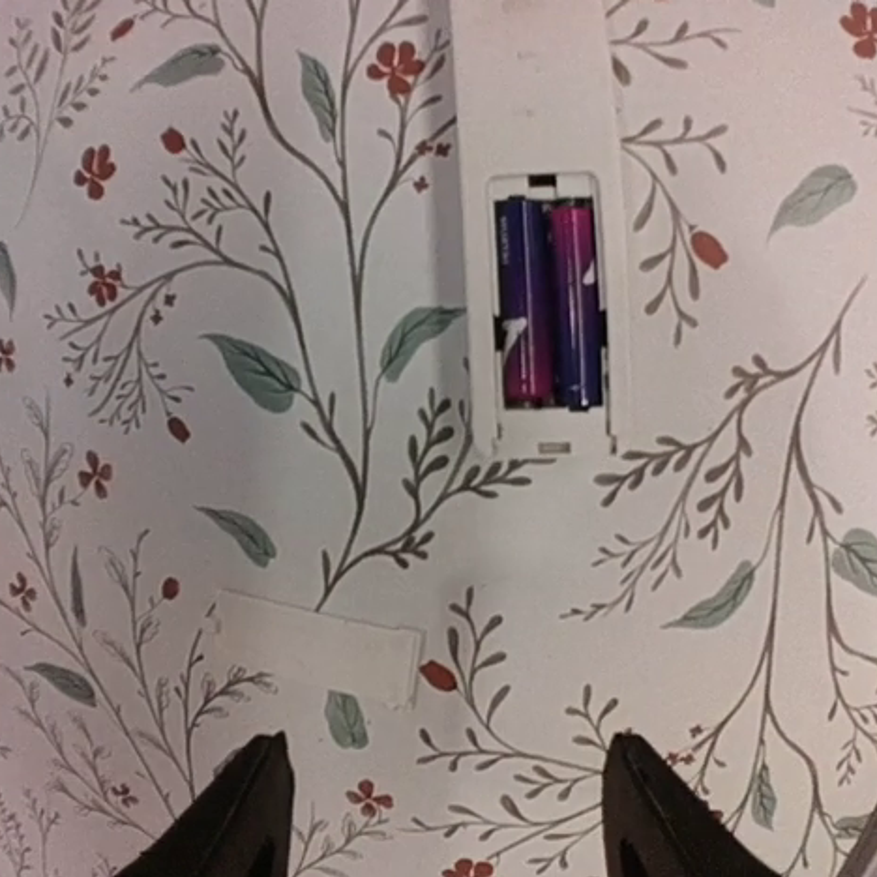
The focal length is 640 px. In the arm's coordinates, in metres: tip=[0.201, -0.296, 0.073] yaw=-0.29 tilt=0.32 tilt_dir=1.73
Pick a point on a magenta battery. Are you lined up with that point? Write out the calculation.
Magenta battery: at (523, 253)
Going straight down, the gripper lands at: (488, 600)
Offset right in the image: about 0.009 m
Offset up in the image: about 0.085 m
Image right, in the arm's axes = (cos(yaw), sin(yaw)) = (cos(-0.29), sin(-0.29)) = (0.958, -0.286)
Image up, in the arm's axes = (-sin(yaw), cos(yaw)) = (0.286, 0.958)
Move = offset right * image right + offset up * image up = 0.009 * (0.958, -0.286) + 0.085 * (0.286, 0.958) = (0.033, 0.079) m
New position = tip + move = (0.201, -0.296) + (0.033, 0.079) = (0.234, -0.217) m
Length of the move = sqrt(0.033^2 + 0.079^2) = 0.086 m
Lined up (within 0.02 m)? 0.086 >= 0.02, so no
